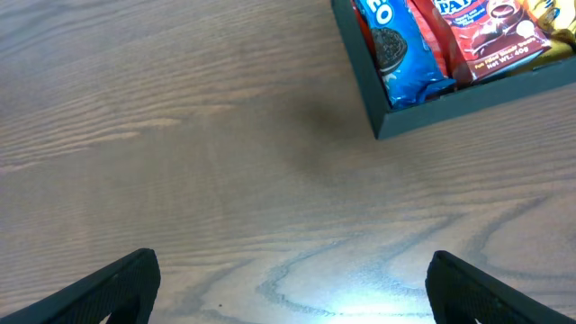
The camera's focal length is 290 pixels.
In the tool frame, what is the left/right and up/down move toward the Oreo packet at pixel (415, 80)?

9.9 centimetres right, then 2.9 centimetres up

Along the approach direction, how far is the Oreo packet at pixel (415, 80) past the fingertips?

16.4 centimetres

